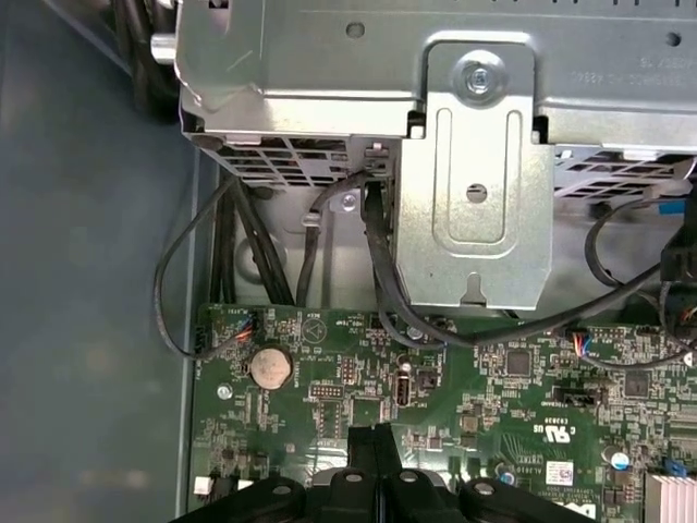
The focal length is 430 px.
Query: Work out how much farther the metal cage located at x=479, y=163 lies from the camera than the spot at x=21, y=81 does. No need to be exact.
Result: 0.03 meters
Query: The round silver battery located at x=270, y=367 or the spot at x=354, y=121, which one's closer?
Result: the spot at x=354, y=121
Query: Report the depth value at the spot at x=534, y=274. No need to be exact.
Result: 0.13 meters
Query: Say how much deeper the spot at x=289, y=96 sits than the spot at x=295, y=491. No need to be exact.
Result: 0.05 meters
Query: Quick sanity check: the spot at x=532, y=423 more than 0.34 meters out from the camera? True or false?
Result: false
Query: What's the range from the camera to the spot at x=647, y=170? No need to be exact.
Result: 0.16 meters
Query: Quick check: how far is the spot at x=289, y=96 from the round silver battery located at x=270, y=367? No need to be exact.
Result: 0.13 meters
